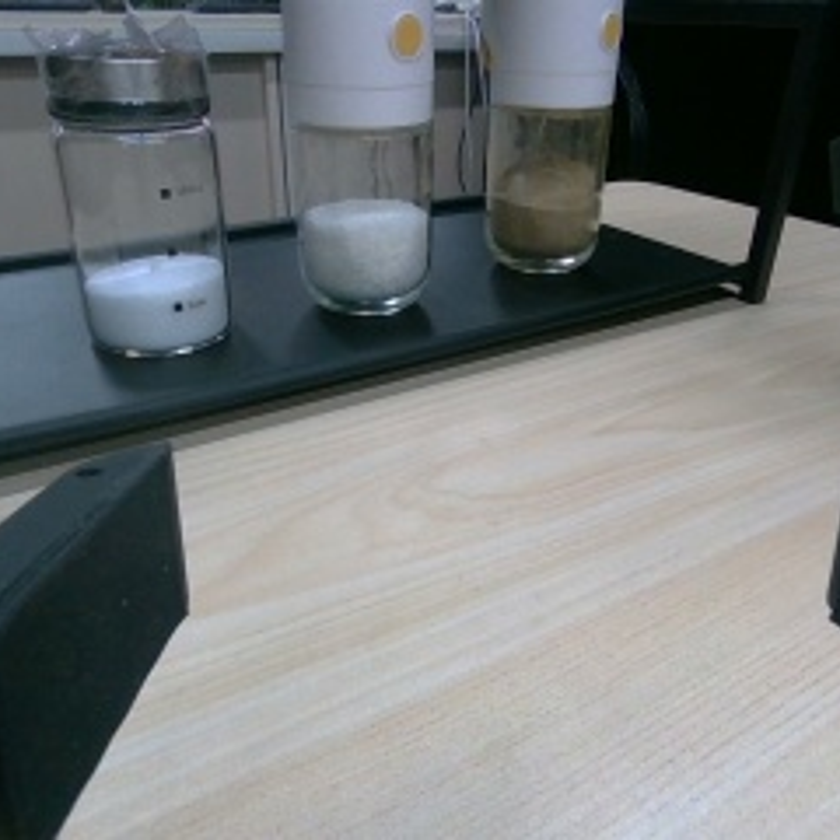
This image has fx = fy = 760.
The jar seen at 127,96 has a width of 2.1 inches.
